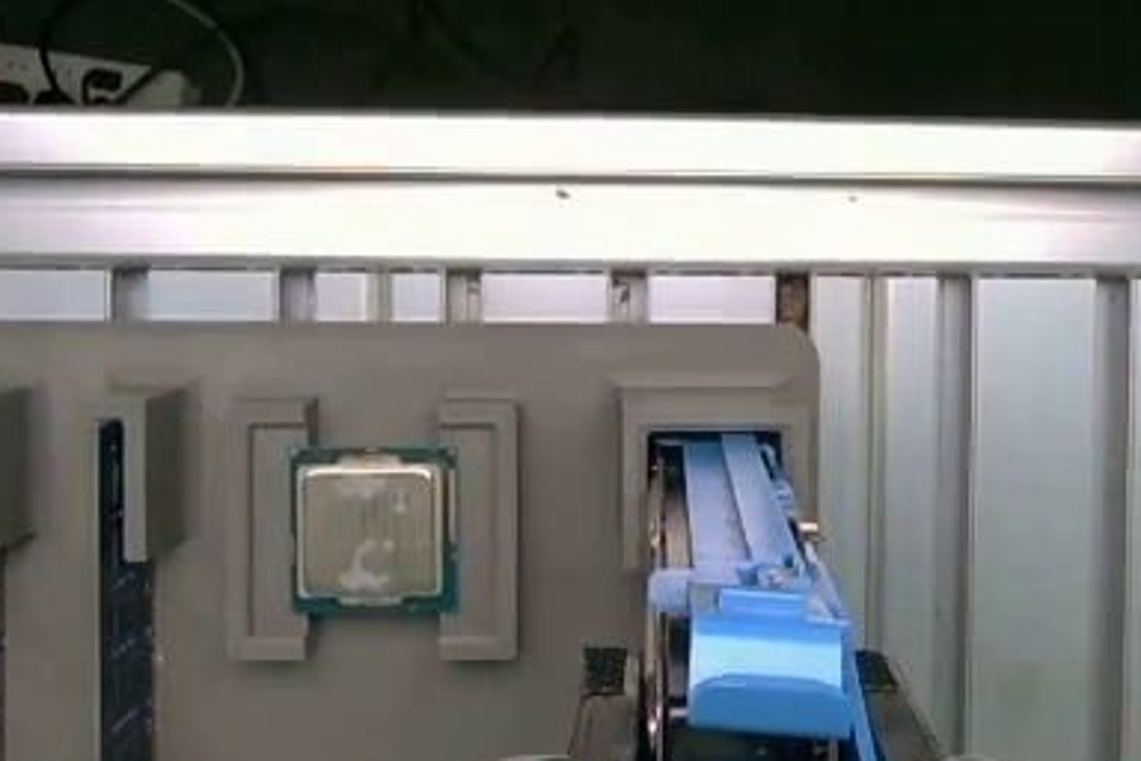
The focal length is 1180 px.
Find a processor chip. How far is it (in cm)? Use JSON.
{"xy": [372, 530], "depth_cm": 26.1}
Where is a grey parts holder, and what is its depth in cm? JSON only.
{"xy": [527, 367], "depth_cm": 27.4}
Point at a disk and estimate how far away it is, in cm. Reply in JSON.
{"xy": [765, 664], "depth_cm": 13.1}
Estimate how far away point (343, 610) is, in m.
0.266
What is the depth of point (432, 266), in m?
0.282
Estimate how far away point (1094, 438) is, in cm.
29.2
